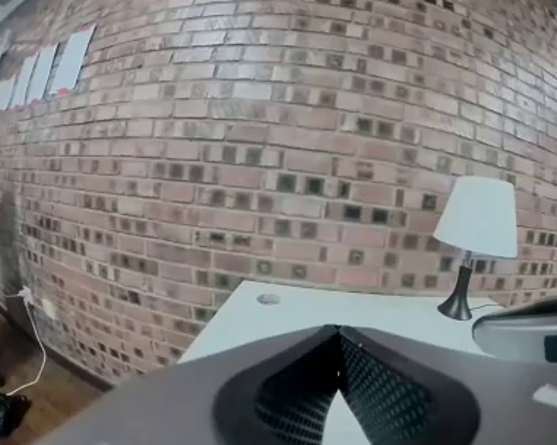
> Find the distance between the lamp at (477, 220) and the camera.
34.6 centimeters.
> From where this photo was taken, how far away is the point at (353, 164)?
54.2 centimeters.
> Compare the depth of the point at (312, 50) and the point at (391, 385). Which is farther?
The point at (312, 50).
> Depth estimate for the point at (174, 281), please.
67.1 centimeters.
> From this vantage point, how far off is the point at (282, 256)?
60.3 centimeters.
> How far is it from the point at (312, 270) over to the lamp at (477, 220)?
43.1 centimeters.
